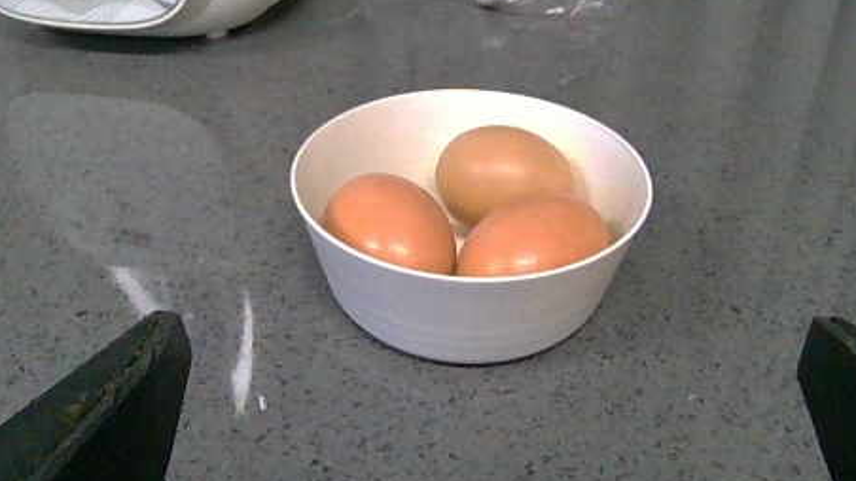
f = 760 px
How far apart are the fingertips and the bowl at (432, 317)? Roughly is fine. Answer in a sentence.
It measures 12 cm.
